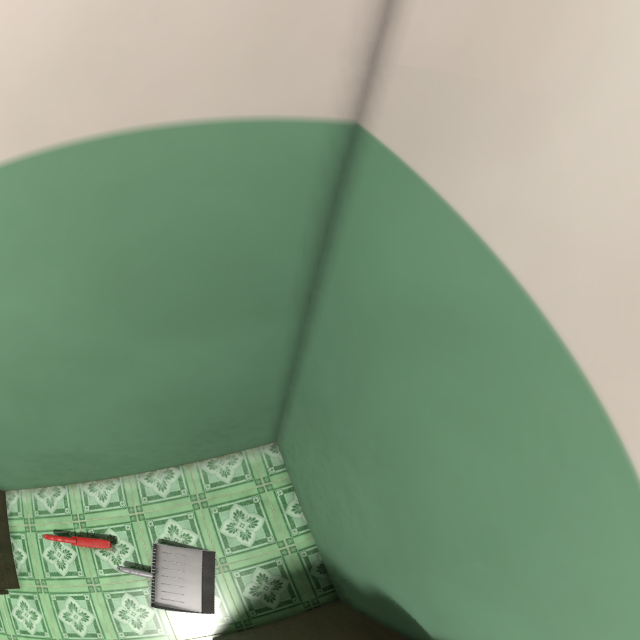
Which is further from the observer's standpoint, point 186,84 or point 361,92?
point 361,92

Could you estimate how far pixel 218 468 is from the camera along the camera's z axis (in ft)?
3.627

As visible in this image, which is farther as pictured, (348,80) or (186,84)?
(348,80)

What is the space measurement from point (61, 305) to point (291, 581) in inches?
43.39

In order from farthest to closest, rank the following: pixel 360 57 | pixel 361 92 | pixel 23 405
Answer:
pixel 23 405 > pixel 361 92 > pixel 360 57

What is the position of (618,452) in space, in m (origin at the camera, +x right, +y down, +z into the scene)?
(0.180, 0.080, 0.130)

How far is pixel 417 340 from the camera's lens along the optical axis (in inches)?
12.36

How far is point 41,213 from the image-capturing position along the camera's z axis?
0.252 meters

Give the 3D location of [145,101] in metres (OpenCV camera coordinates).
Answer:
(-0.158, -0.198, 0.224)

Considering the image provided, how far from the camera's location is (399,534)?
1.345ft

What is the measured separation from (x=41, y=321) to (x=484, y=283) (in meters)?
0.537

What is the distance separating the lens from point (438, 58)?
19.6 cm

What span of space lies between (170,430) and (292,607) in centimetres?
75.7

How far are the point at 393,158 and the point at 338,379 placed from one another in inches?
13.54

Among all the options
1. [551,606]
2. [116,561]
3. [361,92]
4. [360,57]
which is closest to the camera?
[551,606]

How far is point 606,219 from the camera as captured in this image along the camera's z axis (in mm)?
125

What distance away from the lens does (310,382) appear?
659 mm

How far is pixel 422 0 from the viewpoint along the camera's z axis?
0.180 m

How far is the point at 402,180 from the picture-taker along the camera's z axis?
28.4cm

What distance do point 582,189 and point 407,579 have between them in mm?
559

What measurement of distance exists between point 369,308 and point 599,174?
0.955ft

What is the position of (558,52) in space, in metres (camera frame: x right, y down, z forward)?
(0.140, -0.157, 0.111)

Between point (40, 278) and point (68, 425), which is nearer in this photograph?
point (40, 278)
